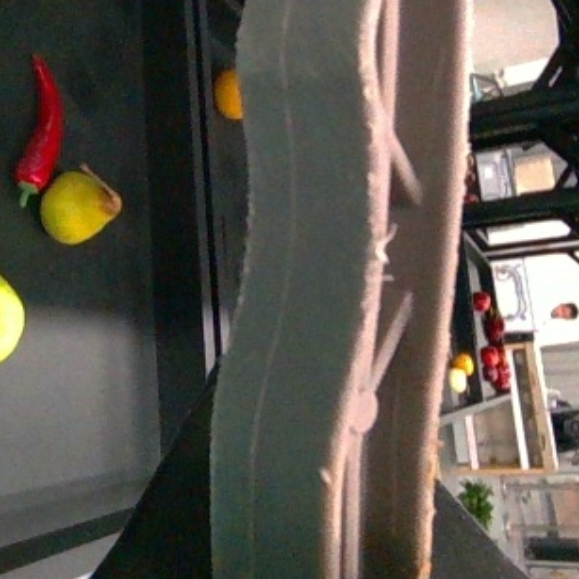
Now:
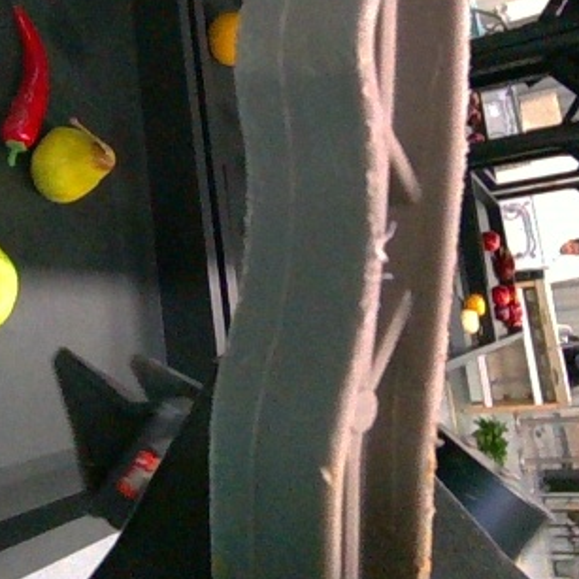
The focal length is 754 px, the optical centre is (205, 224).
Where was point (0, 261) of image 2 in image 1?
[9, 296]
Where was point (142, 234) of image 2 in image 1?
[142, 278]
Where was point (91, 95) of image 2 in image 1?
[101, 142]
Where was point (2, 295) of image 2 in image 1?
[9, 329]
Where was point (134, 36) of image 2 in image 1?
[144, 89]
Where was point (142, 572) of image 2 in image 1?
on the gripper
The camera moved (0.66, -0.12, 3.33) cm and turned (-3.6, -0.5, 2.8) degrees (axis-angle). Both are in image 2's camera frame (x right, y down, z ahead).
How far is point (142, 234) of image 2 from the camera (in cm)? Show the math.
In image 1: (142, 278)
Lens distortion: small
With the camera's turn undone = (142, 278) rotated by (3.6, 0.5, -2.8) degrees = (150, 233)
Disparity in x = 150 - 142 = 8 px, too small to triangulate
Estimated depth: about 86.9 cm
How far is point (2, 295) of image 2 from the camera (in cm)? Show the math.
In image 1: (9, 329)
Lens distortion: small
With the camera's turn undone = (9, 329) rotated by (3.6, 0.5, -2.8) degrees = (22, 290)
Disparity in x = 22 - 2 = 20 px
Pixels from centre = 22 - 205 = -183 px
Depth = (focal length * move right - pixels from centre * move ahead) / disparity = (754 * 0.66 - (-183) * 3.33) / 20 = (497.64 - (-609.39)) / 20 = 1107.03 / 20 = 55.4 cm
